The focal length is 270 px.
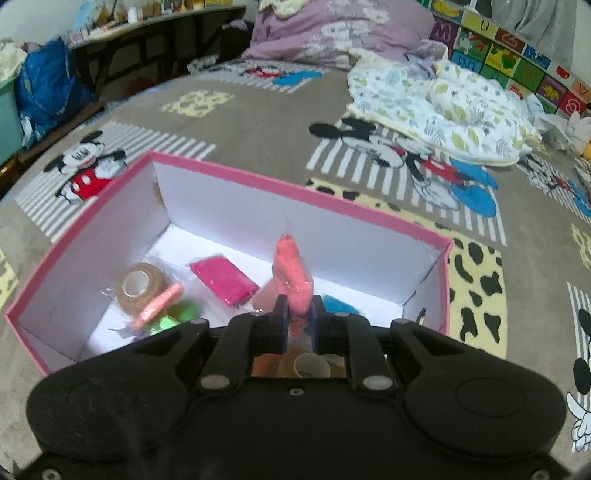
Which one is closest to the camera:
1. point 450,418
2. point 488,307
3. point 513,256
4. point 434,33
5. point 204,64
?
point 450,418

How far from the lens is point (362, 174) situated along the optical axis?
1.329 ft

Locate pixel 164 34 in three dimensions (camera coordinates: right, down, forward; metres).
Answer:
(-0.943, -1.451, 1.382)

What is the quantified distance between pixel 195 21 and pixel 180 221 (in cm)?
184.7

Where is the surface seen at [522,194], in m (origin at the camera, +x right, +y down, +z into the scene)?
(0.490, -0.096, 0.442)

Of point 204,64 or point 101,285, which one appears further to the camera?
point 204,64

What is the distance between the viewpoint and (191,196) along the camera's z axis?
9.95 inches

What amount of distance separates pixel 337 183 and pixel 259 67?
64.3 centimetres

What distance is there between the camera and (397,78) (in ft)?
2.234

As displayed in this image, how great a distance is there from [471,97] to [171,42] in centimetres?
195.1

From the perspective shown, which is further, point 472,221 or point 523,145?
point 523,145

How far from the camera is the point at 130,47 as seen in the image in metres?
1.219

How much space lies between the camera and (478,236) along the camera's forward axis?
13.49 inches

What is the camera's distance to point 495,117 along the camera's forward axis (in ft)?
1.510

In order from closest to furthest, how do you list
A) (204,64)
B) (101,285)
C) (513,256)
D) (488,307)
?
1. (101,285)
2. (488,307)
3. (513,256)
4. (204,64)

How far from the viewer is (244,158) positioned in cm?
41.4

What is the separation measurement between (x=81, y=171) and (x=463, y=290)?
2.032 feet

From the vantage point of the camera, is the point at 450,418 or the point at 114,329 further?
the point at 114,329

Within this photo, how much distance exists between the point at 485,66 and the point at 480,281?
4.447 feet

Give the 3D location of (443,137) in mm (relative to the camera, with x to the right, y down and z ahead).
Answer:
(303, -209, 485)

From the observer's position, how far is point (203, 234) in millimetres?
294

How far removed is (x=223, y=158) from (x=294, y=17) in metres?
0.754

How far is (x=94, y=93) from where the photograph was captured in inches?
34.87
